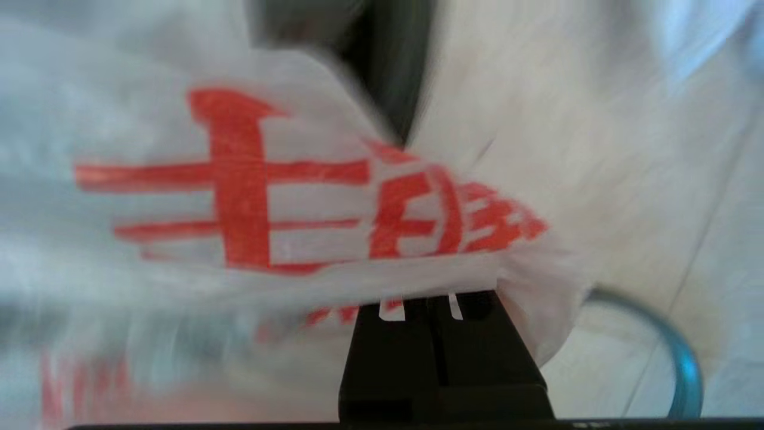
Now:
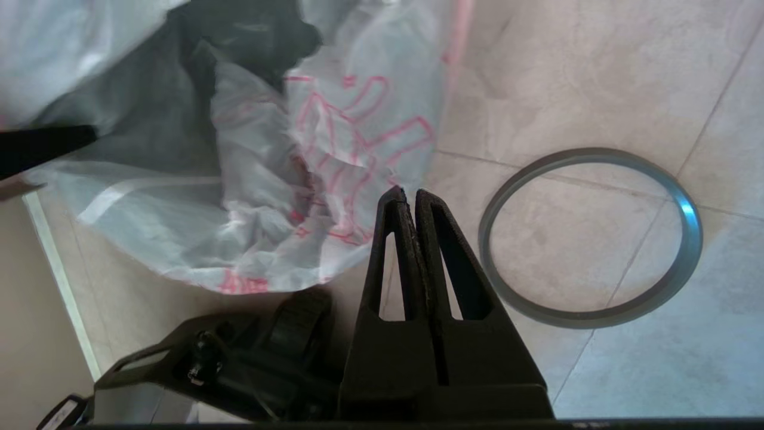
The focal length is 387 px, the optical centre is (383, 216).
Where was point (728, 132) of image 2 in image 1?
[712, 271]
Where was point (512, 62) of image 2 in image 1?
[495, 188]
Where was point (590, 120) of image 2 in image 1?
[579, 254]
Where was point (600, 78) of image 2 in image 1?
[588, 210]
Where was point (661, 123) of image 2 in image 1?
[650, 260]
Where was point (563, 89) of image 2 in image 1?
[550, 220]
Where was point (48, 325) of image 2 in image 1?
out of view
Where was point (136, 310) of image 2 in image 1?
out of view
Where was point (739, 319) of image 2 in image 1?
out of view
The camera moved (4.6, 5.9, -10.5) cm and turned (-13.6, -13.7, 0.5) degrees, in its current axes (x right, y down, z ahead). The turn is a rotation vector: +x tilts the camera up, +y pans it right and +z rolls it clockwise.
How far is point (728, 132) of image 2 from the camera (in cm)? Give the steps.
Match in image 1: (712, 271)
Lens distortion: small
With the camera's turn undone = (712, 271) rotated by (13.6, 13.7, -0.5) degrees = (914, 177)
Disparity in x = 914 - 728 = 186 px
Pixels from centre = 914 - 383 = 531 px
Depth = (focal length × move right - pixels from centre × move ahead) / disparity = (387 × 4.6 - 531 × (-10.5)) / 186 = (1780.2 - (-5575.5)) / 186 = 7355.7 / 186 = 39.5 cm
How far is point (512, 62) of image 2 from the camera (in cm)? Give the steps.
Match in image 1: (495, 188)
Lens distortion: small
With the camera's turn undone = (495, 188) rotated by (13.6, 13.7, -0.5) degrees = (614, 81)
Disparity in x = 614 - 512 = 102 px
Pixels from centre = 614 - 383 = 231 px
Depth = (focal length × move right - pixels from centre × move ahead) / disparity = (387 × 4.6 - 231 × (-10.5)) / 102 = (1780.2 - (-2425.5)) / 102 = 4205.7 / 102 = 41.2 cm
